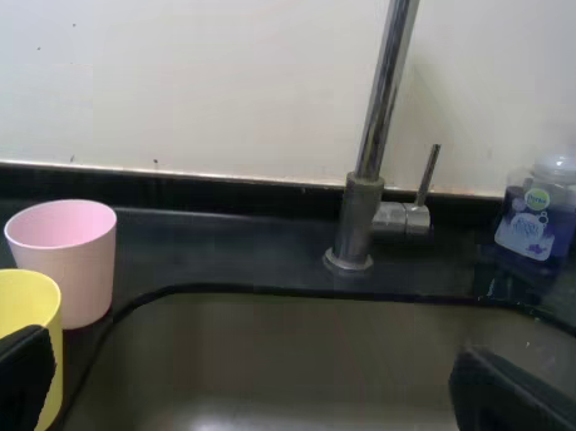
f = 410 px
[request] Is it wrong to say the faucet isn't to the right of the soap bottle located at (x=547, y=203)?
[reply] no
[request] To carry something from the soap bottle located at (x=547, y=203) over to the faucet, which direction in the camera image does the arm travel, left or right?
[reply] left
